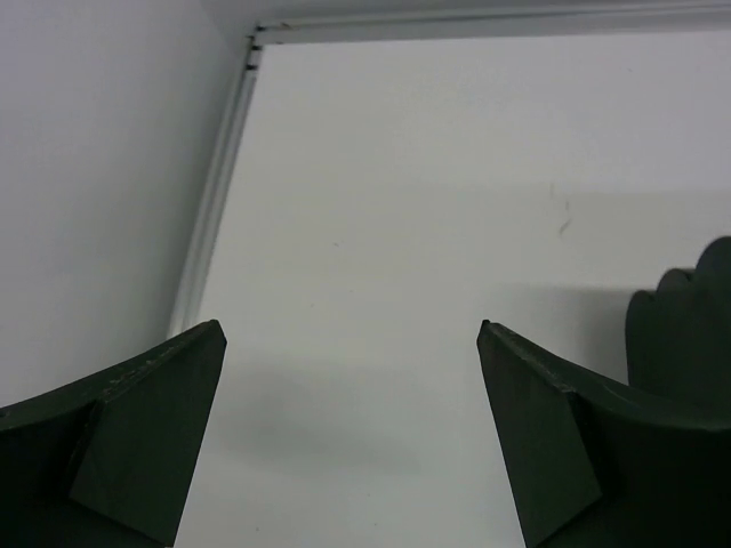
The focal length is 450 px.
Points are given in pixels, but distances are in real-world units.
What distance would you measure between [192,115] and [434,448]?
1.589 ft

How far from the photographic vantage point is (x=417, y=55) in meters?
0.50

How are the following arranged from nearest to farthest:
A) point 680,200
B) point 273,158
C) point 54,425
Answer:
point 54,425, point 680,200, point 273,158

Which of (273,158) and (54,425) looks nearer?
(54,425)

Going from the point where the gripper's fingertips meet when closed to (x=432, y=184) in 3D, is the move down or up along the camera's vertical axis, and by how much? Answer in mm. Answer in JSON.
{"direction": "up", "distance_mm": 109}

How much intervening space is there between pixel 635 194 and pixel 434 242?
7.32 inches

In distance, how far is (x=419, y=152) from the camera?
46.1 centimetres

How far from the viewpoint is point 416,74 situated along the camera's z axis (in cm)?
48.8

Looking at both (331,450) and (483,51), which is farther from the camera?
(483,51)

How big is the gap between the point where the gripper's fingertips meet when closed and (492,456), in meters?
0.28

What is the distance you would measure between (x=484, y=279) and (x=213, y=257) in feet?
0.92

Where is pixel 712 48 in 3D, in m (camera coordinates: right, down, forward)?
(0.328, -0.216, 0.425)

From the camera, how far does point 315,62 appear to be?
0.52m

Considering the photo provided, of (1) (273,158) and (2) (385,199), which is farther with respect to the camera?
(1) (273,158)

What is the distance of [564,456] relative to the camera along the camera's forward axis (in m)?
0.09

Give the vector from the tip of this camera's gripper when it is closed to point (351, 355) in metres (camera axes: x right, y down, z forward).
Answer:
(-0.011, 0.057, 0.268)

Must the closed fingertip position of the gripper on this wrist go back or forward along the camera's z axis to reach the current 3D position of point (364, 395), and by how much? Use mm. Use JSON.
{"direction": "forward", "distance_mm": 255}

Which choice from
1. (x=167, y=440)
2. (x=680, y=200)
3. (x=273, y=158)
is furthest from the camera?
(x=273, y=158)

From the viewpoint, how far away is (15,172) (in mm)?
363

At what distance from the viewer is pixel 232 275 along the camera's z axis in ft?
1.53

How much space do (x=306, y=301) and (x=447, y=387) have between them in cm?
15.7

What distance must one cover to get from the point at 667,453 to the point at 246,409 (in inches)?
16.21

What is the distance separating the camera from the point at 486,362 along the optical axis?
14.3 cm

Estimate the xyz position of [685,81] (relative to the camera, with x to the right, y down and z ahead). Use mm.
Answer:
(301, -184, 422)

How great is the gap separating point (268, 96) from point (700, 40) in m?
0.45

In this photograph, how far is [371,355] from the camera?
0.41 meters

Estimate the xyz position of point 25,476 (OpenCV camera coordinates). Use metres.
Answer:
(-0.049, 0.029, 0.064)
